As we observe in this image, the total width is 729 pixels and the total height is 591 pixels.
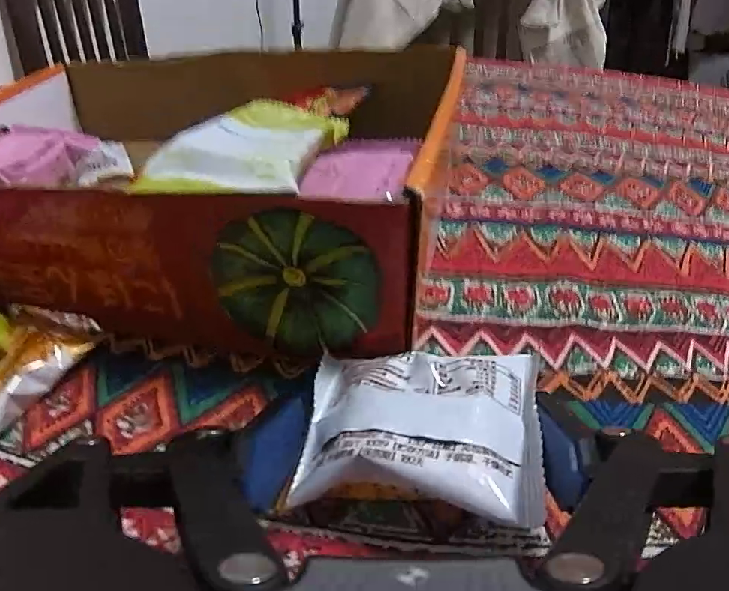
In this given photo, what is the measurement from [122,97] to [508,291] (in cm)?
34.1

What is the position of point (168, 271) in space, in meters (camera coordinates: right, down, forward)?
(-0.068, -0.008, 0.185)

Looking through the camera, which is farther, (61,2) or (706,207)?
(61,2)

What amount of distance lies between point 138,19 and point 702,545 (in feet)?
4.350

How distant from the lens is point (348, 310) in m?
0.178

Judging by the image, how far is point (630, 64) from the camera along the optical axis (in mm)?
2787

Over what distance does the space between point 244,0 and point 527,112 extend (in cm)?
145.9

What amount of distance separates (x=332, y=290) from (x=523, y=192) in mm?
181

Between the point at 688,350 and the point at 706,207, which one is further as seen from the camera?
the point at 706,207

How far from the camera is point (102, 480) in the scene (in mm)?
76

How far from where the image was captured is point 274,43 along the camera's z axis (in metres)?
1.712

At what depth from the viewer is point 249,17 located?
161.4 centimetres

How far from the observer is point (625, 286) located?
23.4cm

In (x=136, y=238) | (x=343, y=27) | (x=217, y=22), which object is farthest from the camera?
(x=217, y=22)

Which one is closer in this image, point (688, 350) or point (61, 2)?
point (688, 350)

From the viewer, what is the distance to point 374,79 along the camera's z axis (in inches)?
13.80

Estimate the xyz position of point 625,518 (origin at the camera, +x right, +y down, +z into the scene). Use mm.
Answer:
(34, 30, 64)

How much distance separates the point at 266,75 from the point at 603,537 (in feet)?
1.211

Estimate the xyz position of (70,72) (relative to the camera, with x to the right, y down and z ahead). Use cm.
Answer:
(-24.9, -18.1, 39.0)

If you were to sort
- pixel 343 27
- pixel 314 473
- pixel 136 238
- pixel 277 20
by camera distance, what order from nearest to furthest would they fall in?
1. pixel 314 473
2. pixel 136 238
3. pixel 343 27
4. pixel 277 20

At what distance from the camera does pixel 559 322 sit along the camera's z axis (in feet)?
0.706

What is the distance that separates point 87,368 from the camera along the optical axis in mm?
201

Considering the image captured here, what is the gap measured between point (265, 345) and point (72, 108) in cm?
34.5
